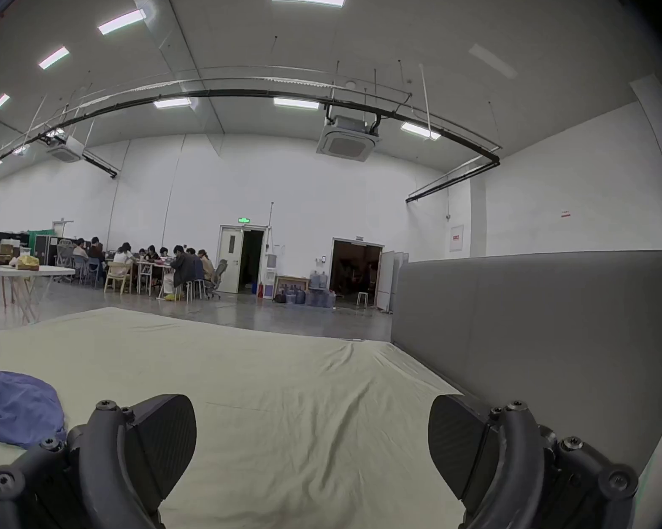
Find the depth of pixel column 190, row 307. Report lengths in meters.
4.102 meters or so.
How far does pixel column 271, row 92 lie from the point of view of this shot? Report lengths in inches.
Maybe 128.8 inches.
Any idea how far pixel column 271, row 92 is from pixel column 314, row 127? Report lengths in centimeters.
Around 374.3 centimeters.
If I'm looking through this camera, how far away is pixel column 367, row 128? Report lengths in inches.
Looks like 152.0 inches.
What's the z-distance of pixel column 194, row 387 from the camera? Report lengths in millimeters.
Roughly 577 millimeters.
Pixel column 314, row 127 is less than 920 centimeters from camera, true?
Yes.
